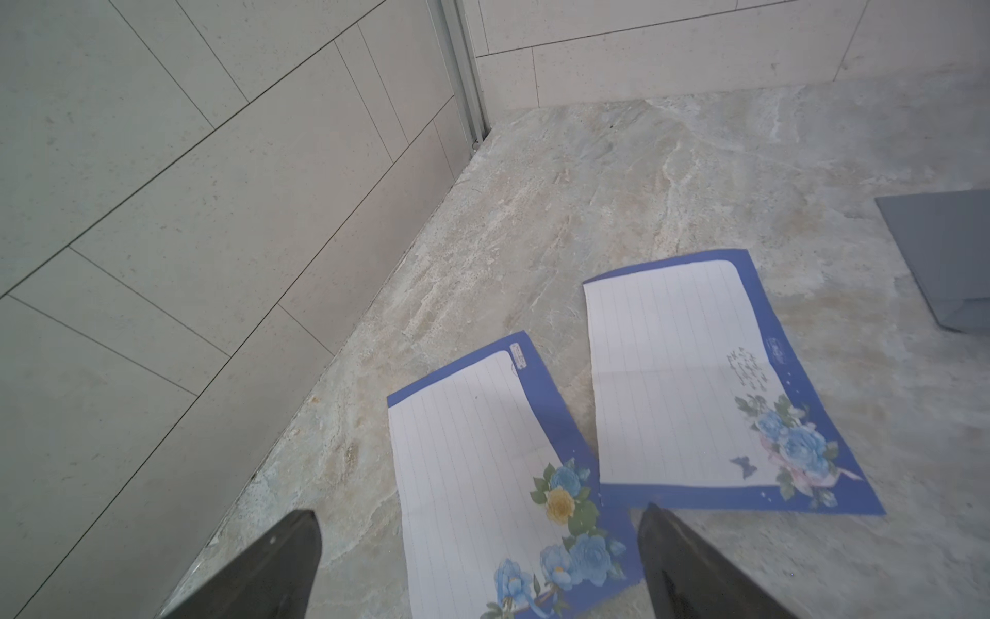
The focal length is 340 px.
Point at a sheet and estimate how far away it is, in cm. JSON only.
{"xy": [716, 430], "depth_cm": 19.4}
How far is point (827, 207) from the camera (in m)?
0.255
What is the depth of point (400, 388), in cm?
27.5
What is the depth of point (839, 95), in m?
0.313
